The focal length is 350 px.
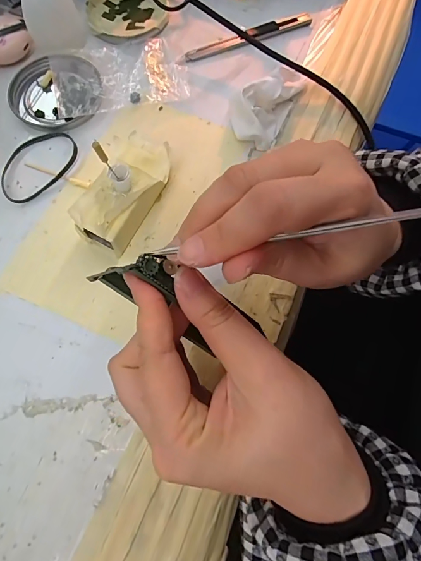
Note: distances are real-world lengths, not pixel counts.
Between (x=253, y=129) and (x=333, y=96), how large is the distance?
85 mm

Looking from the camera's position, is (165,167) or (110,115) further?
(110,115)

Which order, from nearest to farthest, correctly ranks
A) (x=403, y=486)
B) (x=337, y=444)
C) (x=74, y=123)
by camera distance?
(x=337, y=444), (x=403, y=486), (x=74, y=123)

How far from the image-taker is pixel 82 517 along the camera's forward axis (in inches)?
8.56

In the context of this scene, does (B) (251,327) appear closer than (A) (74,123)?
Yes

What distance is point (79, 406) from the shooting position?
231mm

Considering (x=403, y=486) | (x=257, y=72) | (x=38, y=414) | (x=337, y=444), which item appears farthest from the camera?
(x=257, y=72)

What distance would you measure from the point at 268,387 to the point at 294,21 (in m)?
0.342

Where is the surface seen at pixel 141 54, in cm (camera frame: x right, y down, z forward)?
(-6.3, -20.6, 29.5)

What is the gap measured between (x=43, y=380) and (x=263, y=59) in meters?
0.314

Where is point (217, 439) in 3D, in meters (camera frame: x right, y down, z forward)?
(0.002, 0.062, 0.150)

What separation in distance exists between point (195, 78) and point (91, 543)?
0.343 m

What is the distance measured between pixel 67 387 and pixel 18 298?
71mm

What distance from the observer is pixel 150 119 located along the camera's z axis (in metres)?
0.284

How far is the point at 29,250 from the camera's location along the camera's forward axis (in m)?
0.251

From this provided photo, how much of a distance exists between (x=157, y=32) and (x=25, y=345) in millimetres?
296

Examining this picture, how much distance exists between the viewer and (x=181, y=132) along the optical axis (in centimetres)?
28.6

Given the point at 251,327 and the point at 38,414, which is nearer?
the point at 251,327

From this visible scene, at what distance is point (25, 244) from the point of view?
0.828ft

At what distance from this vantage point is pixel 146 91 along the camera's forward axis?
0.283 metres

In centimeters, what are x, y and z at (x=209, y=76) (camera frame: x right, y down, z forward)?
(-0.2, -18.7, 30.1)

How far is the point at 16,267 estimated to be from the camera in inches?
9.75

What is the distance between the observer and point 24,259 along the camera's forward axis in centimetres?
24.9
